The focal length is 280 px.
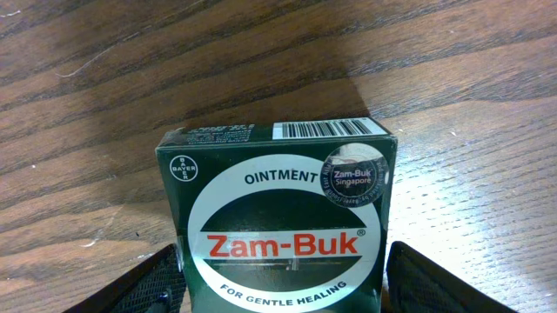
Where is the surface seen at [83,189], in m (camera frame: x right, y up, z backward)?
(-0.076, -0.012, -0.108)

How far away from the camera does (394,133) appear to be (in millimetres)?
96

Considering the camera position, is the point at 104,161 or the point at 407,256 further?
the point at 104,161

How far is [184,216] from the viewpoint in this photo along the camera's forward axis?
8.1 cm

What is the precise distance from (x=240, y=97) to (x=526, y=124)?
96 mm

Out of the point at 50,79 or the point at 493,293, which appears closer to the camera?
the point at 50,79

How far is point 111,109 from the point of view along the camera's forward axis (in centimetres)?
9.6

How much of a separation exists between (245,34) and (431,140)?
0.071 meters

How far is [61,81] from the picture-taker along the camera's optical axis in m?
0.093

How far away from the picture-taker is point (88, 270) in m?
0.122

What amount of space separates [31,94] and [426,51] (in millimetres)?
131

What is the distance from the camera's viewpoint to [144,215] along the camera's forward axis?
0.111 meters

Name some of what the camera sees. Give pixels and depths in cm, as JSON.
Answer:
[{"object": "green box", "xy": [278, 200], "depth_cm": 7.8}]

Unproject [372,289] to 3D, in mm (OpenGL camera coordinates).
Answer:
(28, -40, -86)

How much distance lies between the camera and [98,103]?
0.095m

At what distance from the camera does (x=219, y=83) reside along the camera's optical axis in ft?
0.301

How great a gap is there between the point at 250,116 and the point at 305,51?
0.089 ft
